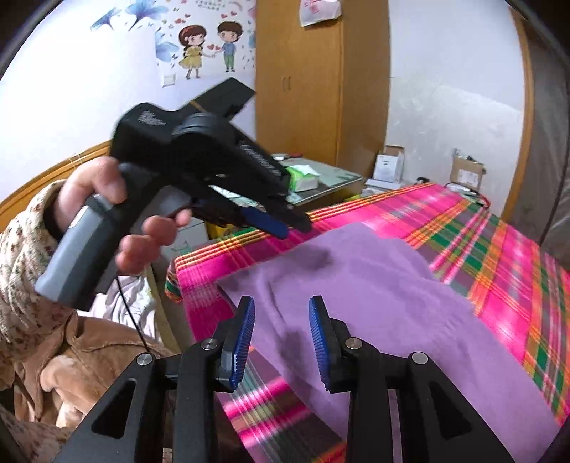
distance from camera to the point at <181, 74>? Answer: Approx. 1.034m
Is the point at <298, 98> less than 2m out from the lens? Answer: Yes
